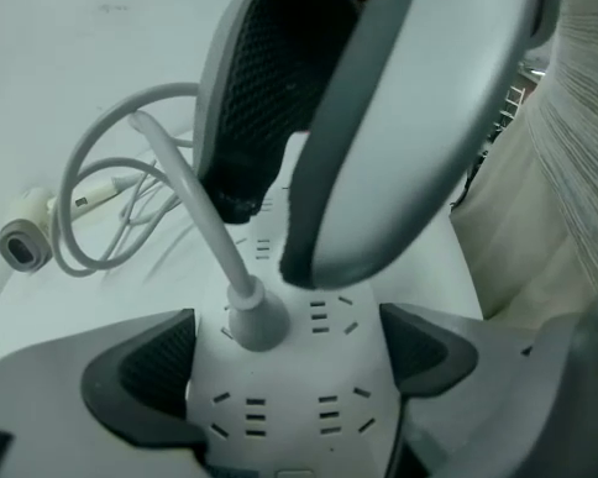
Depth of pixel (226,336) from the viewer? Use a full sentence.
The z-distance from the camera to pixel (226,336) is 0.072 m.
0.2 m — is pixel (384,336) closer than that to the camera?
yep
Could you estimate how far pixel (134,314) is from the camera? Use a full sentence.
The distance from the camera to pixel (134,314) is 0.107 m.
Distance of pixel (392,271) from the lens? Use a full sentence.
Pixel (392,271) lies at roughly 0.130 m from the camera.
Please compute the straight-line distance between pixel (134,314) and pixel (173,298). Use a full sentence.
Pixel (134,314) and pixel (173,298) are 0.036 m apart.
I need the depth offset of pixel (430,248) relative to pixel (173,298), please. Use a full sentence.
Relative to the camera, pixel (430,248) is deeper than pixel (173,298) by 0.024 m.
Please report the distance between the lens and pixel (328,366). Use a full sentence.
The range from the camera to pixel (328,366) is 0.071 m.
Estimate the real-world distance between pixel (392,271) and pixel (430,248). Use a full sentence.
A string stretched from pixel (392,271) to pixel (430,248) would measure 0.047 m.
